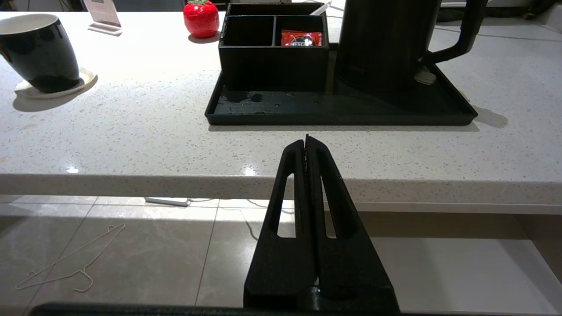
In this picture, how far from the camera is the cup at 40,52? 39.7 cm
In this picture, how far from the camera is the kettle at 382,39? 37.4 cm
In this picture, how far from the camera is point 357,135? 34.3 cm
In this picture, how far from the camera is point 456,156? 31.4 cm
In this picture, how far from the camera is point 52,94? 43.1 cm
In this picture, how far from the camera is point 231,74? 41.5 cm
